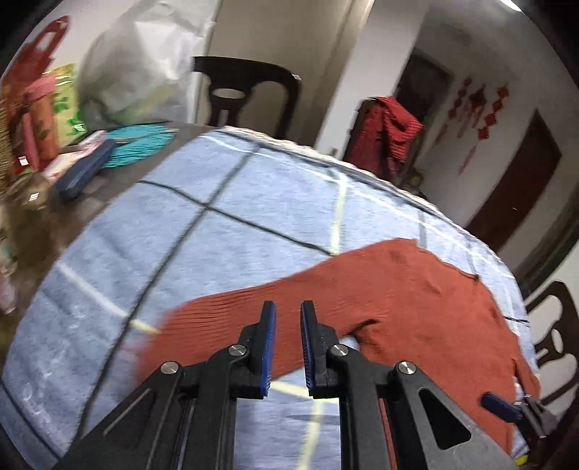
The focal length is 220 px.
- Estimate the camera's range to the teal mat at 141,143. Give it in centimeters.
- approximately 30.8 cm
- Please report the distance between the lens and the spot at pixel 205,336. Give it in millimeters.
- approximately 135 mm
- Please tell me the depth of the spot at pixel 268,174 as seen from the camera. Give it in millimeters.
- approximately 299 mm
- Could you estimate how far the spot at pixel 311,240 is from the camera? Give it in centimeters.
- approximately 24.2 cm
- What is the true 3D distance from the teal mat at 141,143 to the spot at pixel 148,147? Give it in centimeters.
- approximately 2.3 cm
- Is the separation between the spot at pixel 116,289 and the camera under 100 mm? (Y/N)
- N
